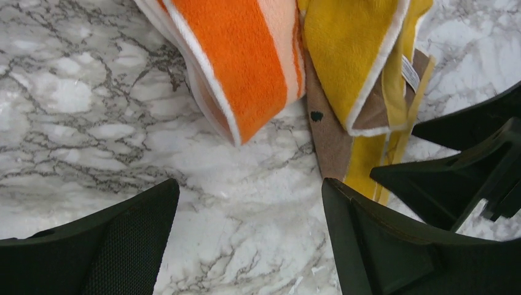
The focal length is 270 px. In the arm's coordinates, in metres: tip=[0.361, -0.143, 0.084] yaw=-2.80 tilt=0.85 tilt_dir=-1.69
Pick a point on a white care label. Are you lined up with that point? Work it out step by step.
White care label: pixel (409, 74)
Where the gripper would land if it went straight down: (212, 163)
Error right in the image ~ 0.214 m
Error up in the image ~ 0.081 m
Image right, in the arm's axes = (cos(yaw), sin(yaw)) = (cos(-2.80), sin(-2.80)) = (-0.942, -0.335)
Image up, in the arm's axes = (-sin(yaw), cos(yaw)) = (0.335, -0.942)
Move = error right * image right + error up * image up = 0.214 * (-0.942, -0.335) + 0.081 * (0.335, -0.942) = (-0.174, -0.148) m
Goal = tip + move = (0.361, -0.143) + (-0.174, -0.148) = (0.187, -0.291) m
Length of the move = sqrt((-0.174)**2 + (-0.148)**2) = 0.228 m
Lined up (within 0.02 m)? 0.228 >= 0.02, so no
